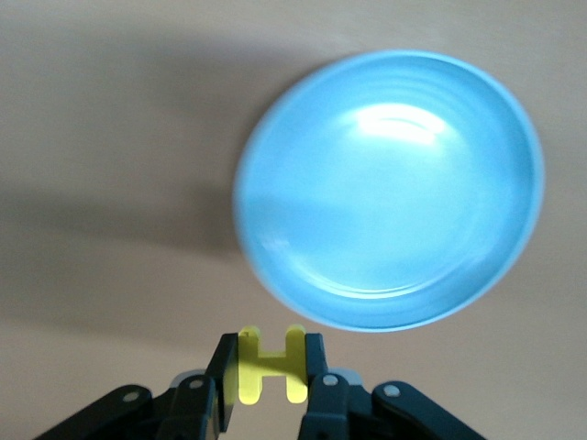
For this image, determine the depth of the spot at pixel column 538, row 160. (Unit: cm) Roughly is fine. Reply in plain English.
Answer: The distance between the lens and the spot at pixel column 538, row 160 is 22 cm.
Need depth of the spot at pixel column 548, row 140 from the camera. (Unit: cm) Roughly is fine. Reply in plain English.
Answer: From the viewpoint of this photo, the spot at pixel column 548, row 140 is 24 cm away.
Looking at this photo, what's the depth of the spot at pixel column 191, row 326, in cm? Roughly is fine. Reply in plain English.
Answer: The depth of the spot at pixel column 191, row 326 is 30 cm.
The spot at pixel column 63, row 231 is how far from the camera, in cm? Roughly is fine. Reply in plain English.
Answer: From where the picture was taken, the spot at pixel column 63, row 231 is about 27 cm away.
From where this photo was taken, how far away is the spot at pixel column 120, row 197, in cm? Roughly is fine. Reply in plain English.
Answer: Along the camera's viewing axis, the spot at pixel column 120, row 197 is 26 cm out.
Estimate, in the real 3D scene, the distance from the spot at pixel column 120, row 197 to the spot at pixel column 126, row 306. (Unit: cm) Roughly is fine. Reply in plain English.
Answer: Between the spot at pixel column 120, row 197 and the spot at pixel column 126, row 306, the distance is 10 cm.
